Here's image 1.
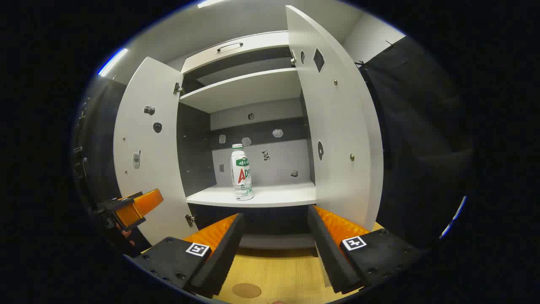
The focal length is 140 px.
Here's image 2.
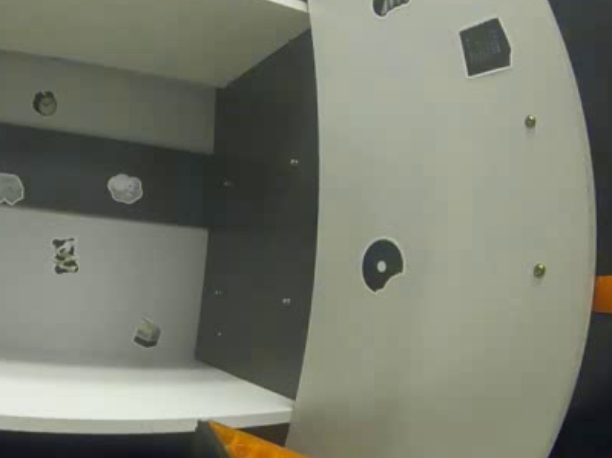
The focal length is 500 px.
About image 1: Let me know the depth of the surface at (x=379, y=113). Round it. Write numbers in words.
seventy-three centimetres
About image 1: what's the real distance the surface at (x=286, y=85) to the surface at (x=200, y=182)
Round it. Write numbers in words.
sixty-one centimetres
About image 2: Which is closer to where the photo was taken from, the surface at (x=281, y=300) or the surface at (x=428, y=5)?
the surface at (x=428, y=5)
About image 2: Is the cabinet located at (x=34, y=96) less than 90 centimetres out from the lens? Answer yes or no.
yes
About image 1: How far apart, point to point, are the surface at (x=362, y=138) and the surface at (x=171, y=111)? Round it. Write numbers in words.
fifty-six centimetres
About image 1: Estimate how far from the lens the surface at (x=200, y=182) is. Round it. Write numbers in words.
fifty-seven centimetres
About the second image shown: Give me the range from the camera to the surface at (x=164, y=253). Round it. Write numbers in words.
sixty-three centimetres
